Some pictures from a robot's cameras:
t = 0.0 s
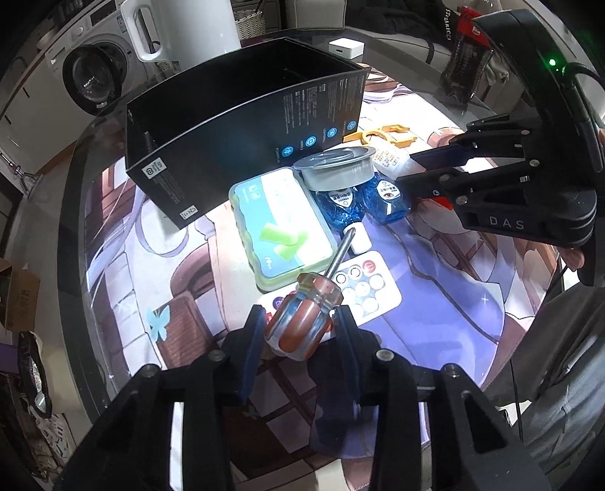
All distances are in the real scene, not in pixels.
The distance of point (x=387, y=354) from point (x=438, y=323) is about 8.4 centimetres.
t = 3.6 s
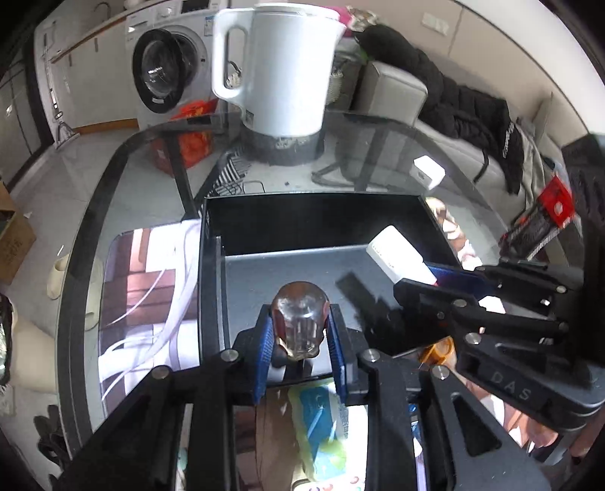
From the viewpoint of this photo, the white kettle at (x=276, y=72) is 25.8 centimetres away.
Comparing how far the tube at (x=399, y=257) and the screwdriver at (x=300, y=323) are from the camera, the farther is the tube.
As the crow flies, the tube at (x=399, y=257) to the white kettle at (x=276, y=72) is 30.1 centimetres.
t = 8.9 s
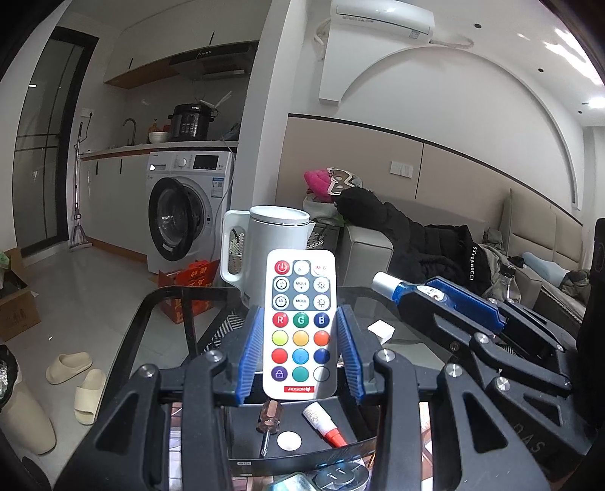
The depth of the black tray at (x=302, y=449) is 20.4 centimetres.
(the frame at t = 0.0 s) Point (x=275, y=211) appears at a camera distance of 14.5 centimetres.
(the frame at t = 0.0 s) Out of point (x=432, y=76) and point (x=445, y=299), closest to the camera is point (x=445, y=299).
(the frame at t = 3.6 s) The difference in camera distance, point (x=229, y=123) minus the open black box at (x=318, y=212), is 17.8 centimetres.
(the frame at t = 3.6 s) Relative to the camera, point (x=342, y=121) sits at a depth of 41.1 centimetres.
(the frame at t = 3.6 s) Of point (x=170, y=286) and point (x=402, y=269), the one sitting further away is point (x=170, y=286).
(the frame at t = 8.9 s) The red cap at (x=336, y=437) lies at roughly 21.4 centimetres from the camera.
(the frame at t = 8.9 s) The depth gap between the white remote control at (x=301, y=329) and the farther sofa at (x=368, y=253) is 80.9 centimetres.
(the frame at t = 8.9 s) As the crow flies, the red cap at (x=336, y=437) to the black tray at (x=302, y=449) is 4.4 centimetres.
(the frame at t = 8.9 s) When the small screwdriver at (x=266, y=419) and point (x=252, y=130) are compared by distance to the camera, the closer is the small screwdriver at (x=266, y=419).
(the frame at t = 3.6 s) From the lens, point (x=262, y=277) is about 19.1 centimetres away.
